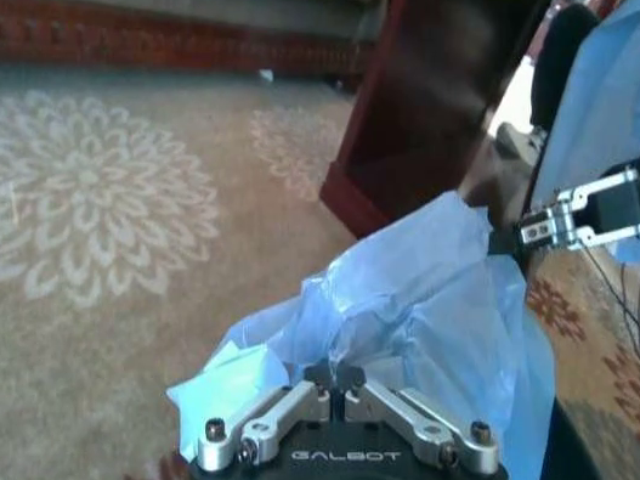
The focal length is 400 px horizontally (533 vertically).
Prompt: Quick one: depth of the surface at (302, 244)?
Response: Around 795 mm.

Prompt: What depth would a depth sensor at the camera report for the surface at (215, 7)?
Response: Around 886 mm.

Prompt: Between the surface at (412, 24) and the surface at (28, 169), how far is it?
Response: Around 727 mm.

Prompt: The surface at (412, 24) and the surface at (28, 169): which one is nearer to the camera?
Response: The surface at (28, 169).

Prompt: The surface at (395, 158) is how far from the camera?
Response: Around 1056 mm.

